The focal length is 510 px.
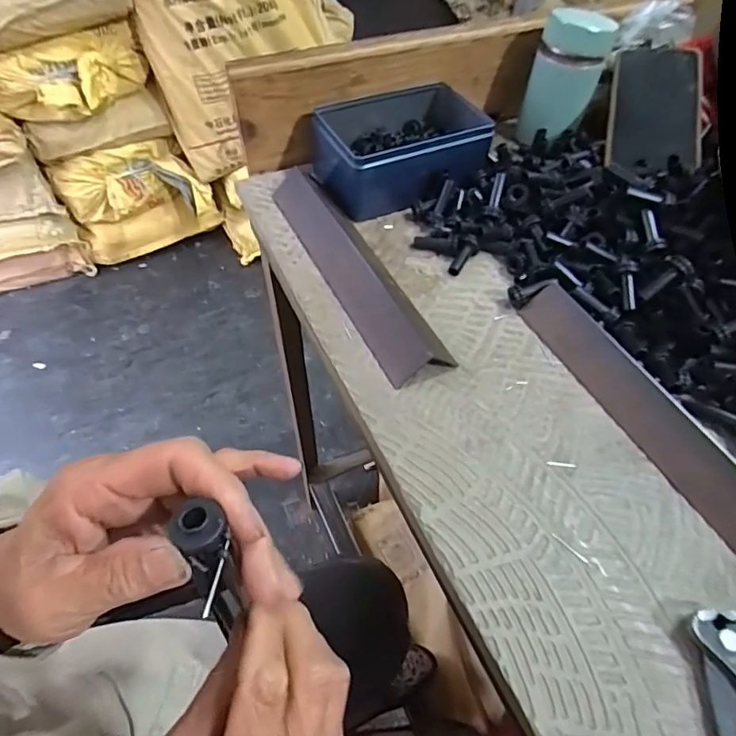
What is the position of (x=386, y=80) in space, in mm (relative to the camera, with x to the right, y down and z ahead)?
(18, -273, 486)

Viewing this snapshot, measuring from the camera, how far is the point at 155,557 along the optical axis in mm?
171

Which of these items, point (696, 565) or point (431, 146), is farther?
point (431, 146)

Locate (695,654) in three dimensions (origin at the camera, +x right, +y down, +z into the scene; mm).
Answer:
(168, 147, 262)

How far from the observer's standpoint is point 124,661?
40.4 cm

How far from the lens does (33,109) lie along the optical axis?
128.0 centimetres

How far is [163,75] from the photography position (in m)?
1.329

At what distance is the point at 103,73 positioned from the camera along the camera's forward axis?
3.923 ft

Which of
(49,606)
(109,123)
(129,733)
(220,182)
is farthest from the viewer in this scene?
(220,182)

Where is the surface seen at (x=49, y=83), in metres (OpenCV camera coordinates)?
(-0.742, -0.663, 1.192)

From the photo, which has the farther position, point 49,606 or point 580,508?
point 580,508

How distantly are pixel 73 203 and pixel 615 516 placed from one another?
1613mm

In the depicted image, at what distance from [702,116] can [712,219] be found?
0.515 feet

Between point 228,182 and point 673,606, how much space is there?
1.539 m

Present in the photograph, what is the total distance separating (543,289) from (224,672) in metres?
0.327

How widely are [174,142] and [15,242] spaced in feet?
1.697

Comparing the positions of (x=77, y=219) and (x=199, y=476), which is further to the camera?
(x=77, y=219)

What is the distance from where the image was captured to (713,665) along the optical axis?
10.03 inches

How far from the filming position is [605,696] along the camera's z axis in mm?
250

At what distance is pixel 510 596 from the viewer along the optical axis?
27.7 centimetres

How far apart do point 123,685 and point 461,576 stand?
0.292 metres

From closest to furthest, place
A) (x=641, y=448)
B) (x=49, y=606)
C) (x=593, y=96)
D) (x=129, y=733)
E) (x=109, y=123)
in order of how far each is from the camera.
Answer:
(x=49, y=606), (x=641, y=448), (x=129, y=733), (x=593, y=96), (x=109, y=123)

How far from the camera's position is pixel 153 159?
1.489 meters
